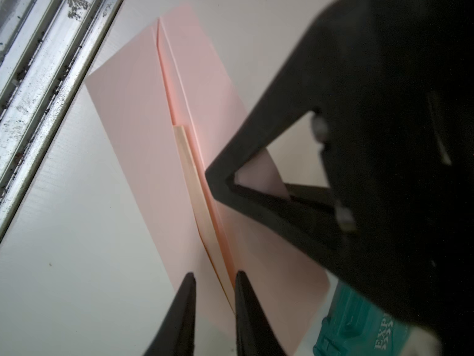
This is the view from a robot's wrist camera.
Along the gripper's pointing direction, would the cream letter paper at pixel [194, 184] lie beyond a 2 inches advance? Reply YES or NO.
NO

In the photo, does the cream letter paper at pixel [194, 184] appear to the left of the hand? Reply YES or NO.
YES

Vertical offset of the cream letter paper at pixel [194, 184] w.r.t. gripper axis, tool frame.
1.1 inches up

